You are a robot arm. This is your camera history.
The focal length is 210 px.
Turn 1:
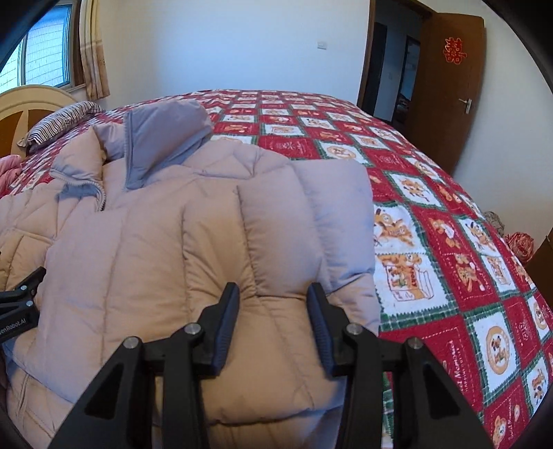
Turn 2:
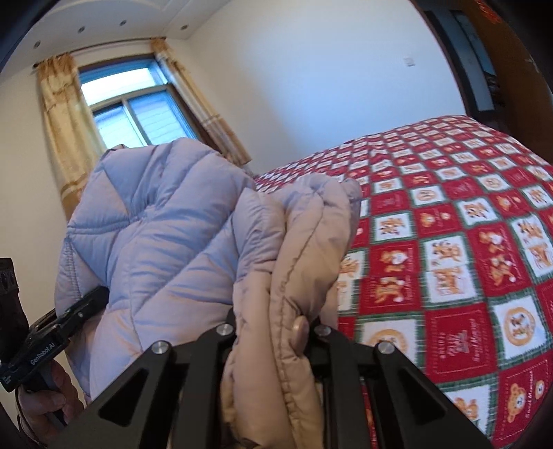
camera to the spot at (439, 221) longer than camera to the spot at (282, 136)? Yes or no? no
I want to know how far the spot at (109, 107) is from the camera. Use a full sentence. The camera sees the spot at (109, 107) at a depth of 1117mm.
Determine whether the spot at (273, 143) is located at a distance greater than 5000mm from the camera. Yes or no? no
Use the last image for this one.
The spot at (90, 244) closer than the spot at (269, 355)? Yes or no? no
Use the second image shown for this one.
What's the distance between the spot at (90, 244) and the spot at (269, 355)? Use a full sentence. The real-world distance between the spot at (90, 244) and the spot at (269, 355) is approximately 200mm.
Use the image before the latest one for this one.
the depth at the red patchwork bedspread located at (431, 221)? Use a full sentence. The photo places the red patchwork bedspread located at (431, 221) at a depth of 204mm.
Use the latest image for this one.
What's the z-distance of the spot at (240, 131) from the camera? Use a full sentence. Relative to the camera, the spot at (240, 131) sits at a depth of 2130mm.
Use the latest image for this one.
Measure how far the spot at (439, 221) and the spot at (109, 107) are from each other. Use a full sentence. The vector from the spot at (439, 221) to the spot at (109, 107) has a length of 2104mm.
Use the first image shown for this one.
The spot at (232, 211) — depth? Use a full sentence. The depth of the spot at (232, 211) is 139mm.
